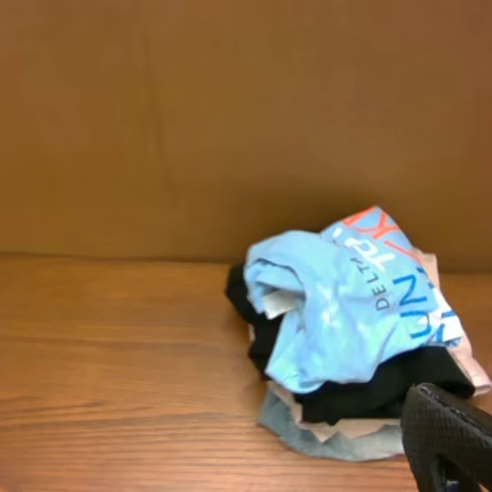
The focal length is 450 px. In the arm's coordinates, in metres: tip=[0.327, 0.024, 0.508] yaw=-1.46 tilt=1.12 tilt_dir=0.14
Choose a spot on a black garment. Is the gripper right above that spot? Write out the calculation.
Black garment: pixel (354, 401)
Spot straight below the gripper: below the picture
Offset right in the picture ≈ 0.148 m
Offset up in the picture ≈ 0.144 m
Picture right, in the arm's axes = (cos(yaw), sin(yaw)) = (cos(-1.46), sin(-1.46)) = (0.111, -0.994)
Picture up, in the arm's axes = (-sin(yaw), cos(yaw)) = (0.994, 0.111)
Move = offset right × picture right + offset up × picture up = 0.148 × (0.111, -0.994) + 0.144 × (0.994, 0.111) = (0.160, -0.131) m
Target = tip + move = (0.327, 0.024) + (0.160, -0.131) = (0.487, -0.107) m
Distance to move = √(0.160² + (-0.131)²) = 0.207 m
Lined up (within 0.02 m)? 0.207 ≥ 0.02, so no
